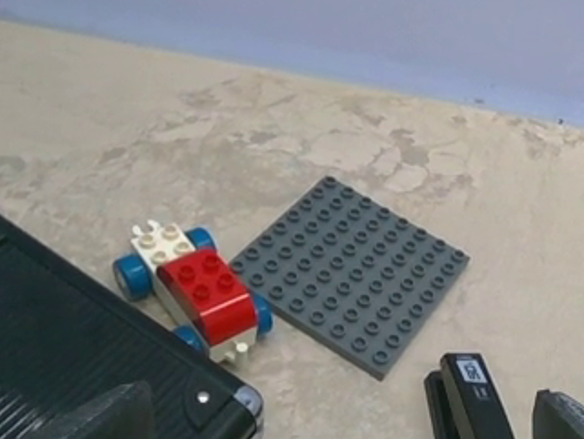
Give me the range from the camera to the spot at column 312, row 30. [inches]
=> Around 26.0 in.
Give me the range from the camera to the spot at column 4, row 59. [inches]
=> Around 24.2 in.
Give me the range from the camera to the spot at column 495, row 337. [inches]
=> Around 18.4 in.
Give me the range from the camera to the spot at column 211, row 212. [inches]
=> Around 20.5 in.
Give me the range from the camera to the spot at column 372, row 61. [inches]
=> Around 26.4 in.
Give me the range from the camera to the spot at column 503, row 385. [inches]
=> Around 17.3 in.
